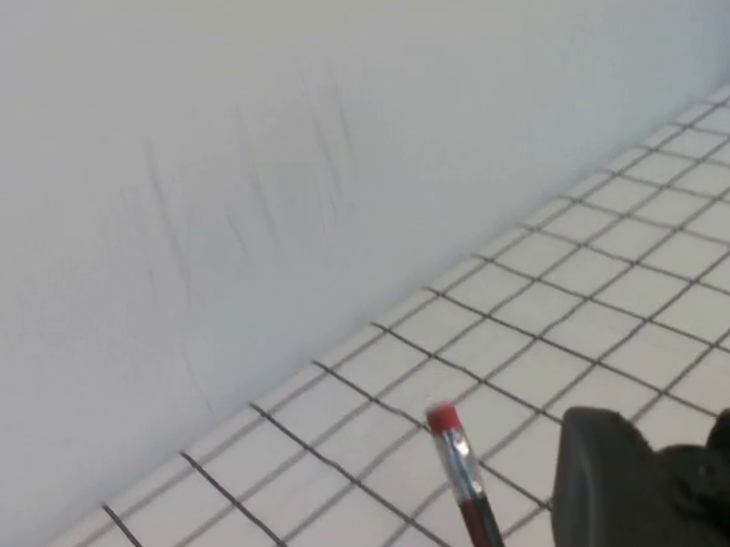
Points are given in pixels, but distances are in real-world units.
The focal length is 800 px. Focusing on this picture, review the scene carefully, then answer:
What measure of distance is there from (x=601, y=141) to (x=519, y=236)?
112 mm

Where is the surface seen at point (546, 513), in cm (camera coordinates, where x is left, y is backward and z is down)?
(-7.9, -35.3, 10.5)

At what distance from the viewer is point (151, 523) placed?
39.1 centimetres

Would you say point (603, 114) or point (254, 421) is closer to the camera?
point (254, 421)

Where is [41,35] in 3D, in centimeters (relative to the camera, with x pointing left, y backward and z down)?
(12.8, -32.3, -9.5)

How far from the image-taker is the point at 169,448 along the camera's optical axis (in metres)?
0.431

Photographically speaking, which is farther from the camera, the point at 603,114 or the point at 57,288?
the point at 603,114

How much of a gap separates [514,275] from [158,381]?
231 mm

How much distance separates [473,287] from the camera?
0.509m

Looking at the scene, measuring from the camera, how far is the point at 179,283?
0.405 meters

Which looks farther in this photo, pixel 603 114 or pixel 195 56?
pixel 603 114

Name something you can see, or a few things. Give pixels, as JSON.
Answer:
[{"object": "pen", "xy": [477, 515]}]

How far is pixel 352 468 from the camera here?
396mm

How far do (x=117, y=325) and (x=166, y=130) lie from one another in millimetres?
98

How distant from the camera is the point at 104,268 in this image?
0.376m

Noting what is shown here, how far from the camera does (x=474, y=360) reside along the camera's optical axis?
17.72 inches

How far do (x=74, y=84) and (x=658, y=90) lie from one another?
0.451 meters

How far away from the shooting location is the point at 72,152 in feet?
1.140
